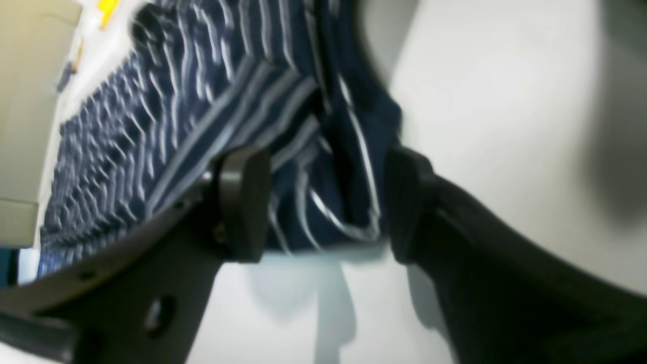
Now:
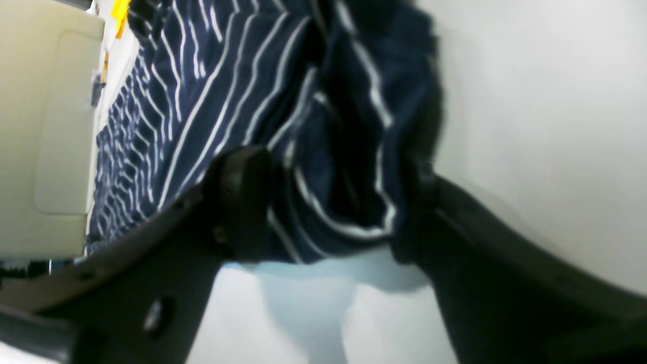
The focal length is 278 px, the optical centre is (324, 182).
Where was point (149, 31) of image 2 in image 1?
[148, 39]
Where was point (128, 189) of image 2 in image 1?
[102, 184]
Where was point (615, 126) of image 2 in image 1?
[490, 186]
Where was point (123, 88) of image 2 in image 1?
[104, 82]
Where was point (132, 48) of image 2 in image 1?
[118, 45]
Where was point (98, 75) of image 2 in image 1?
[69, 61]
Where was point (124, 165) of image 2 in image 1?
[99, 159]
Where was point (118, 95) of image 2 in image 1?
[96, 89]
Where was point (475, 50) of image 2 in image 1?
[421, 126]
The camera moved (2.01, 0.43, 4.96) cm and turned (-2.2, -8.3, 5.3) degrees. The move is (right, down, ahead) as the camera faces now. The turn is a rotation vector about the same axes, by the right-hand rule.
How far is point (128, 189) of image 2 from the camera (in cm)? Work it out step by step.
Same point in image 1: (102, 184)
Lens distortion: small
Without the rotation = (102, 184) rotated by (2.2, 8.3, -5.3) degrees = (162, 190)
Shift in x = 162 − 128 = 34 px
Pixels from centre = 162 − 324 = -162 px
Depth = (focal length × move right − pixels from centre × move ahead) ÷ shift = (278 × 2.01 − (-162) × 4.96) ÷ 34 = (558.78 − (-803.52)) ÷ 34 = 1362.3 ÷ 34 = 40.1 cm
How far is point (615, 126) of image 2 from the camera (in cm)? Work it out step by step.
Same point in image 1: (490, 186)
Lens distortion: too large to triangulate
Estimated depth ≈ 7.9 cm
